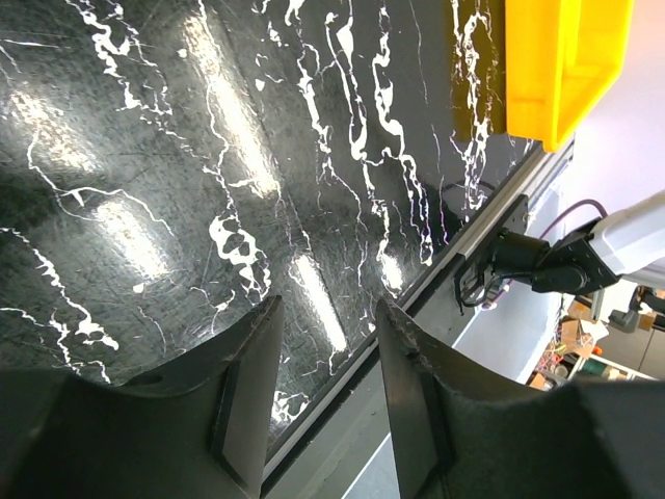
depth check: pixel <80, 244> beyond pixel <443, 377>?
Yes.

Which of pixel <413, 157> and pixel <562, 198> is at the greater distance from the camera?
Pixel <562, 198>.

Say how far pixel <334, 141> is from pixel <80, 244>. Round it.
Around 7 in.

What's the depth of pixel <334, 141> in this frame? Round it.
Around 12 in.

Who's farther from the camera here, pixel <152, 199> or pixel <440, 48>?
Pixel <440, 48>.

